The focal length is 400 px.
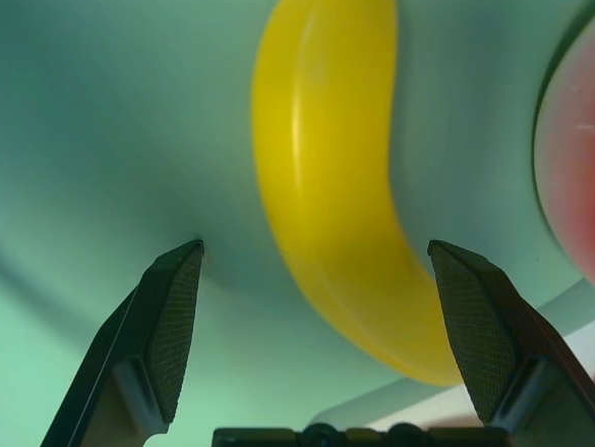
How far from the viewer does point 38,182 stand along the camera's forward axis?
109mm

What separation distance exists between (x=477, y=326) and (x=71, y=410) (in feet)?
0.29

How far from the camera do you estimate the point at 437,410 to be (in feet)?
0.60

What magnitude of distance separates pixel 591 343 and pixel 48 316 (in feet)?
0.74

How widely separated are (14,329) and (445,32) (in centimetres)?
16.6

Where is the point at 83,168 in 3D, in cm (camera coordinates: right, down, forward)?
(-6.0, -1.6, 11.1)

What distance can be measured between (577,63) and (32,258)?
0.18 m

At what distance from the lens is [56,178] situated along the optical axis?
4.34 inches

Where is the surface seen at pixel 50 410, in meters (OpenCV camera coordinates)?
(-0.091, 0.069, 0.142)

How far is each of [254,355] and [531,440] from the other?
9.3cm

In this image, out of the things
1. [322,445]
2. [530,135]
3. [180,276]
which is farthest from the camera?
[530,135]

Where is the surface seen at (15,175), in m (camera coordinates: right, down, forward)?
(-0.078, -0.013, 0.107)

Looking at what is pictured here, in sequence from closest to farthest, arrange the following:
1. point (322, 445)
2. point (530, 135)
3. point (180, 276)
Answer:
point (322, 445) → point (180, 276) → point (530, 135)

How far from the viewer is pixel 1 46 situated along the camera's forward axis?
95 millimetres

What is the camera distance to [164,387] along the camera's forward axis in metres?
0.09

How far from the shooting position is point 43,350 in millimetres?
131

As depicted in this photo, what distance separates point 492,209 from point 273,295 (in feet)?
0.30

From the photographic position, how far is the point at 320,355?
157 millimetres

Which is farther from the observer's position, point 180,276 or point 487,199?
point 487,199

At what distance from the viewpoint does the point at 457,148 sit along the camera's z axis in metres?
0.14

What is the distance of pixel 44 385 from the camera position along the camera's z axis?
13.7cm

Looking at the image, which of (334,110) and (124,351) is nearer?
(124,351)

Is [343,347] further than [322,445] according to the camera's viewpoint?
Yes
